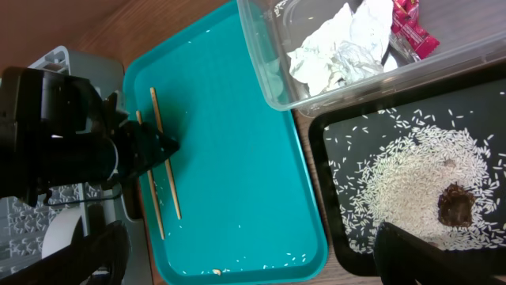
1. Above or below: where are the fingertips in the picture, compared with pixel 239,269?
The fingertips appear above pixel 239,269 in the picture.
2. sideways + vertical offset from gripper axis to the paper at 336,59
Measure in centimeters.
The in-plane displacement from the gripper axis to the paper at 336,59 amounts to 9.7 cm to the right and 3.4 cm up.
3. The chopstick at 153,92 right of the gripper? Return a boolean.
False
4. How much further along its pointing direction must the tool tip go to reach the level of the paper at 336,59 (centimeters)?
About 23.6 cm along the axis.
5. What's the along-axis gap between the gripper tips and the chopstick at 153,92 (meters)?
Close to 0.390 m.
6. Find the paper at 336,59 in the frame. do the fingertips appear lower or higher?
The fingertips are lower in the frame.
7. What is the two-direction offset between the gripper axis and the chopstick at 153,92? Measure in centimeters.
You'd move 18.0 cm to the left and 4.1 cm down.
